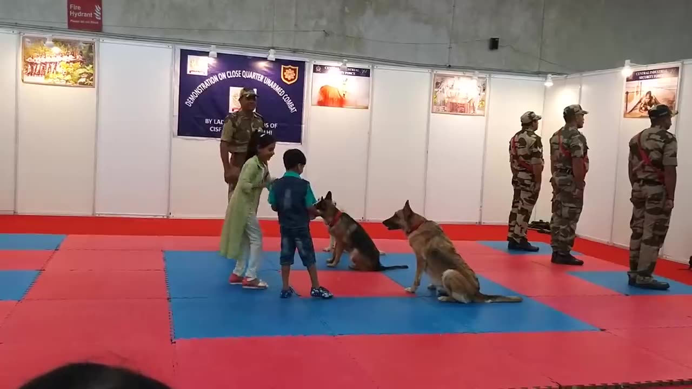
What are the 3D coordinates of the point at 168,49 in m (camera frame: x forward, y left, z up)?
(11.91, 3.64, 2.98)

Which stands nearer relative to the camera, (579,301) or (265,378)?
(265,378)

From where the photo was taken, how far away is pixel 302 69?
1262 cm

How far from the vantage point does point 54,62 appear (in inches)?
446

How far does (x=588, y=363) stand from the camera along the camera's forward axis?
4.78m

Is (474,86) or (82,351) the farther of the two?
(474,86)

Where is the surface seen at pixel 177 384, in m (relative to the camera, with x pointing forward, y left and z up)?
(3.92, 1.14, -1.29)

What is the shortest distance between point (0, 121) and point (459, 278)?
961 centimetres

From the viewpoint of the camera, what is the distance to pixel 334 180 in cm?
1295

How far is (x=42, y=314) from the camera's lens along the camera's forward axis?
5320 mm

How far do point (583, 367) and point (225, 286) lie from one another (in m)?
3.90

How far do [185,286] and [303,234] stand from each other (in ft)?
5.09

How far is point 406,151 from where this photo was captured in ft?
43.7

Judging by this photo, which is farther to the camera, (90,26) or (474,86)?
(474,86)

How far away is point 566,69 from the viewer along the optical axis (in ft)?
46.6

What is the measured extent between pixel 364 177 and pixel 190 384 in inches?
371

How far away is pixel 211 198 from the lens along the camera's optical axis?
1234 cm

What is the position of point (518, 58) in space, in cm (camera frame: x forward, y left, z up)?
(1395, -414, 328)

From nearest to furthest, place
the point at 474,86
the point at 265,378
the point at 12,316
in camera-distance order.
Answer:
the point at 265,378 → the point at 12,316 → the point at 474,86

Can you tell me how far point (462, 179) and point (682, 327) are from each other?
25.9ft

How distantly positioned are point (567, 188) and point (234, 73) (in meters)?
7.08

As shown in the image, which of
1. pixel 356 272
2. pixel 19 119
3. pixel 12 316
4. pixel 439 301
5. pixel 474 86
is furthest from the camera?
pixel 474 86

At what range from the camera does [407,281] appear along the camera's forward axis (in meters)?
7.48
